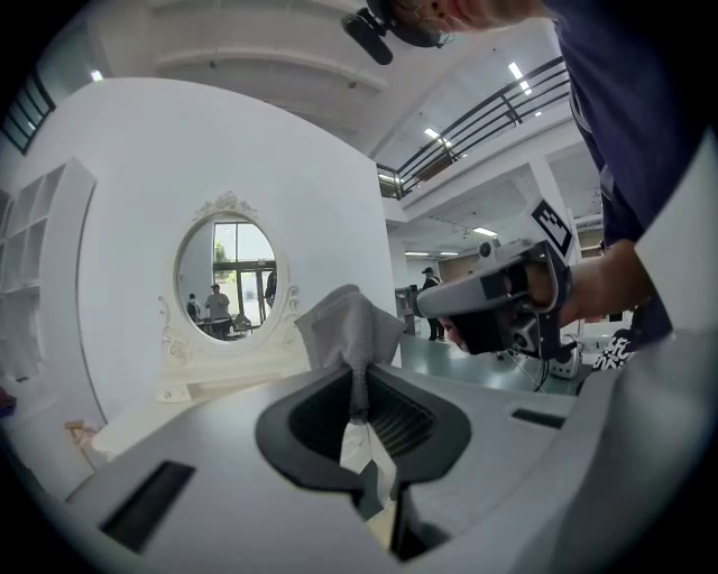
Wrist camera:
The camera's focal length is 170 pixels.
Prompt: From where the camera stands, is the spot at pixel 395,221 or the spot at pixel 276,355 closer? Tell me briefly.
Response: The spot at pixel 276,355, by the look of it.

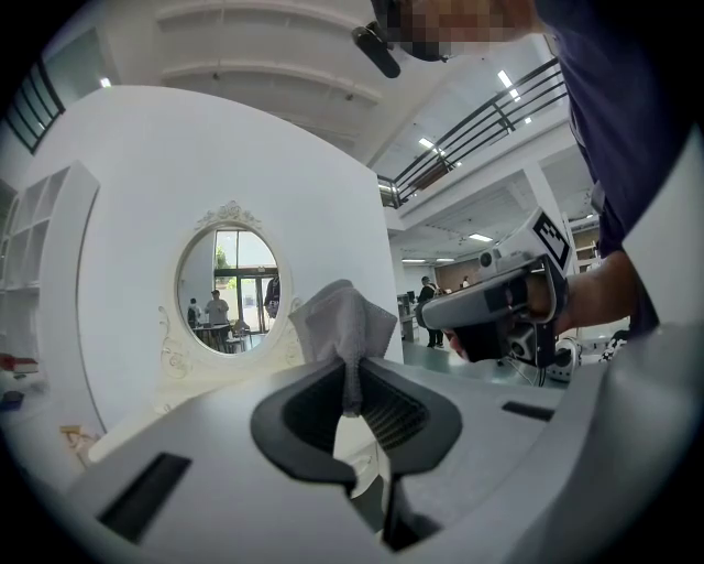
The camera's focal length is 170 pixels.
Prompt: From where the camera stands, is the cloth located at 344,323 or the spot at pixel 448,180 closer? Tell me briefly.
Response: The cloth located at 344,323, by the look of it.

